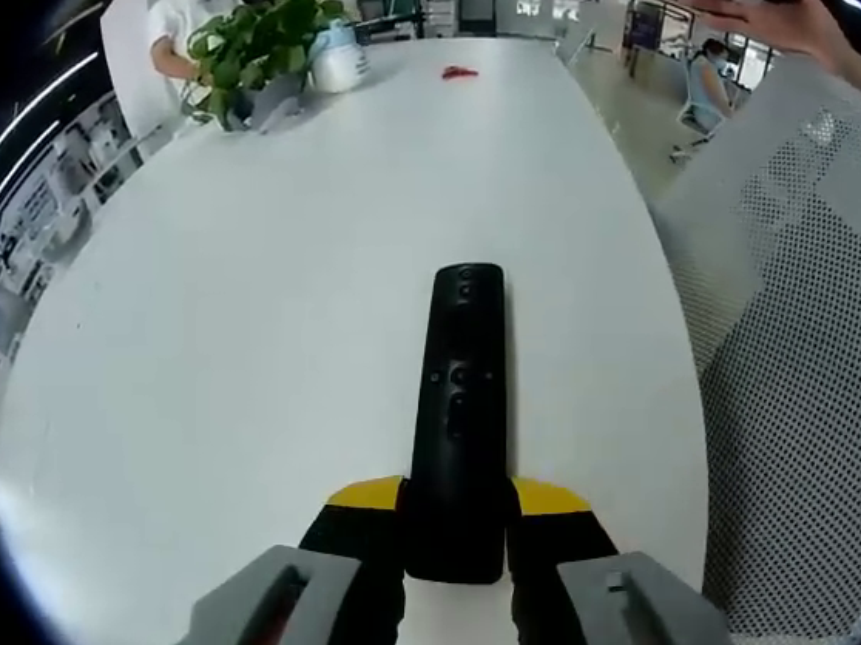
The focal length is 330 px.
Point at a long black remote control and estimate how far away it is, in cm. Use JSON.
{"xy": [454, 497], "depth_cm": 9.8}
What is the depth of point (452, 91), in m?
0.41
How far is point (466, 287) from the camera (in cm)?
14.4
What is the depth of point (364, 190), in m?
0.25
